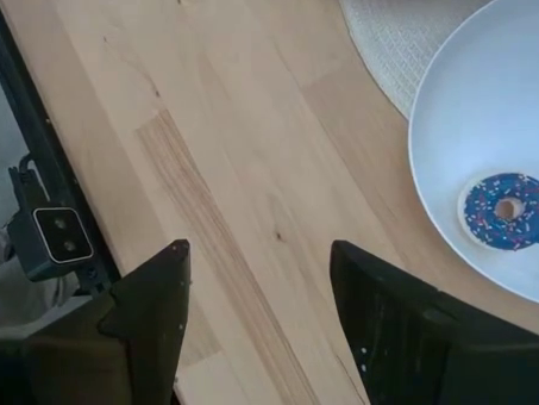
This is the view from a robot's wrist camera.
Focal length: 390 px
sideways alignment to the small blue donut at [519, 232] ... Right by 0.16 meters.
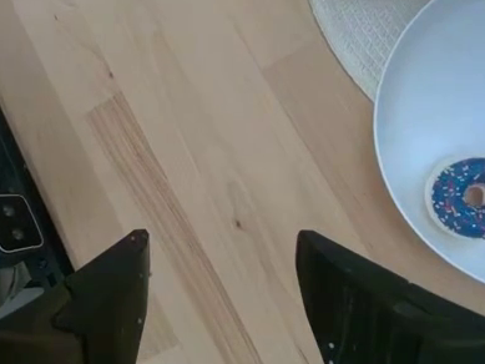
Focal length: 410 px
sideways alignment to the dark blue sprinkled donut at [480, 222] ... Right by 0.15 meters.
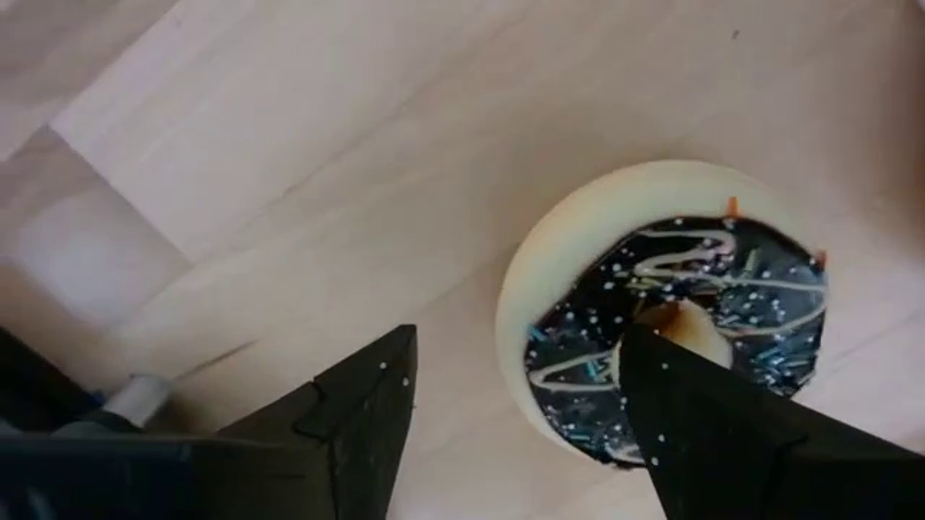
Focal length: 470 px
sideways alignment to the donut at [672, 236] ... Right by 0.03 meters.
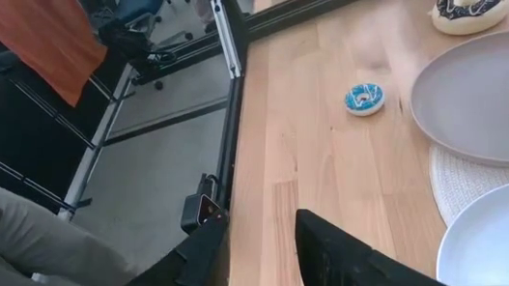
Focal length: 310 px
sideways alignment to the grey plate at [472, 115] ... Right by 0.25 meters.
